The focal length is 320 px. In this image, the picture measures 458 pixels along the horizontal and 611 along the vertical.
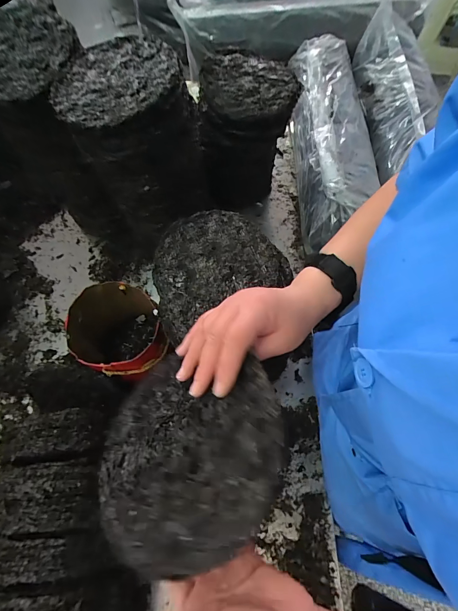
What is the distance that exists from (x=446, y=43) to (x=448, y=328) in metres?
2.717

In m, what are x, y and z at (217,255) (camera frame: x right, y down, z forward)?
(-0.018, -0.080, 0.515)

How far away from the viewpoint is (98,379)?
1.798 ft

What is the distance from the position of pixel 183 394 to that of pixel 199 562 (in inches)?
5.22

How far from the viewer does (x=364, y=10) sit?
1034 mm

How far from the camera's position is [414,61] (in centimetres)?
90.8

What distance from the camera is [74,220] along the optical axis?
0.836 meters

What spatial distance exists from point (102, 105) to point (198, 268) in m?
0.267

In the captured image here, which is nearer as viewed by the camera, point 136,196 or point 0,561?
point 0,561

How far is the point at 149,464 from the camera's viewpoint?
11.81 inches

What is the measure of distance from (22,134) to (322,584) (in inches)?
36.97

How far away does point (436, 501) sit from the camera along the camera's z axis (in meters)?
0.193

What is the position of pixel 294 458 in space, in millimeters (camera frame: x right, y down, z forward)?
(126, 295, 622)

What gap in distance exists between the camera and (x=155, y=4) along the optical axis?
1.862 m

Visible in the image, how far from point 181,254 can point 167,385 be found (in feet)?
0.791

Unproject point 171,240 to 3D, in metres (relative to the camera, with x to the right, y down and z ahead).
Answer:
(-0.092, -0.105, 0.519)

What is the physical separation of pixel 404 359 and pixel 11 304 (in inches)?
33.52

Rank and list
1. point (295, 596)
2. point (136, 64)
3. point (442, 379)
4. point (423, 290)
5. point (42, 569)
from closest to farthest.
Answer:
1. point (442, 379)
2. point (423, 290)
3. point (295, 596)
4. point (42, 569)
5. point (136, 64)

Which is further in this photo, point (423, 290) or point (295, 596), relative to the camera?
point (295, 596)

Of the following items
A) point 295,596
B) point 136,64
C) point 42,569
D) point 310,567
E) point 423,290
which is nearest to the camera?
point 423,290

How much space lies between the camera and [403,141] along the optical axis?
33.11 inches

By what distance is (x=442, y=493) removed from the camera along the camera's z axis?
18.6cm

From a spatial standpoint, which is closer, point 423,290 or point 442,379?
point 442,379
